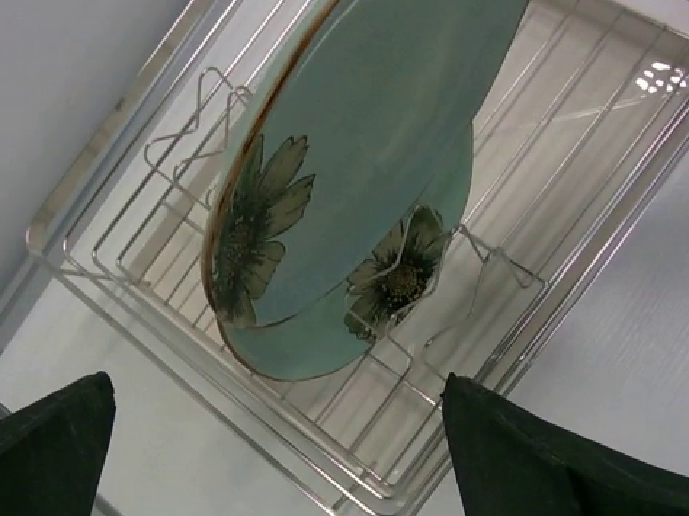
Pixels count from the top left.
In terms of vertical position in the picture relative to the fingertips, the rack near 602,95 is further up.
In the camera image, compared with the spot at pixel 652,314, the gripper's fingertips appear lower.
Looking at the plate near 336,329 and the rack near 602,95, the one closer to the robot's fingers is the plate.
